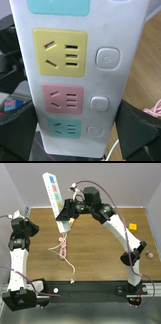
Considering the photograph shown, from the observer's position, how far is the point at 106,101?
10.7 centimetres

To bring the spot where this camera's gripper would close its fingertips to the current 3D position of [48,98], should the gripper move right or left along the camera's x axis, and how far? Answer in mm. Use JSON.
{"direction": "left", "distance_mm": 23}

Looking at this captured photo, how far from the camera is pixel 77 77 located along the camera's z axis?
9.8cm

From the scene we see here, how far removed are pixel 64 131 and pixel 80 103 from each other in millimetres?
43

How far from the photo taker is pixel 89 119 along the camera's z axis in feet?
0.397

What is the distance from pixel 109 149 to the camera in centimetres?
50.9

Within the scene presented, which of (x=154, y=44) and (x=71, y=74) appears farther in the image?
(x=154, y=44)

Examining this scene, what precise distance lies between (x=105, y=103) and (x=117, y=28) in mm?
58

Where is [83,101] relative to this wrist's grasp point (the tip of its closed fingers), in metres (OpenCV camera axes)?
(0.006, -0.003, -0.039)

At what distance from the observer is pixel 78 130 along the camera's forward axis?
131 millimetres

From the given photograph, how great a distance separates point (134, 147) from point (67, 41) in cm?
8.2

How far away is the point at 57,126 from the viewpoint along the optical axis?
0.425 feet

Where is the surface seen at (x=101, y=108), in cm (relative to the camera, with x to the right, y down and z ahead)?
(1.8, 2.4, 11.1)

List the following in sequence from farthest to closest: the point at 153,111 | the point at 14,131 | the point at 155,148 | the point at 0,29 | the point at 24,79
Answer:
the point at 153,111 > the point at 24,79 > the point at 0,29 > the point at 14,131 > the point at 155,148

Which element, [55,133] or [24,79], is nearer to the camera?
[55,133]

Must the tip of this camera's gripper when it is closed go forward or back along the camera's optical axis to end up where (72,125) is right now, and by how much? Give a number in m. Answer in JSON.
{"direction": "back", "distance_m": 0.021}

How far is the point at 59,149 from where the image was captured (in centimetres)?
15.2

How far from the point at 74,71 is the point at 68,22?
3.2 cm

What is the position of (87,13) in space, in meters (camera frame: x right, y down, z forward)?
(0.004, -0.038, 0.074)

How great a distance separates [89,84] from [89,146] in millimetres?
84

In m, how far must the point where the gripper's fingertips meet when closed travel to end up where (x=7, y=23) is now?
0.200

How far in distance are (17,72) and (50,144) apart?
0.192m

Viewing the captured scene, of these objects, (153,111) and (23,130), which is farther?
(153,111)

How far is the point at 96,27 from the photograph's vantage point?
0.079 m

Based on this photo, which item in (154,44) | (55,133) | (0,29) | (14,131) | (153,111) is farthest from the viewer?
(154,44)

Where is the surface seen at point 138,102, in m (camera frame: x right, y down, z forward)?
(0.216, 0.084, 0.494)

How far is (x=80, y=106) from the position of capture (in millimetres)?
114
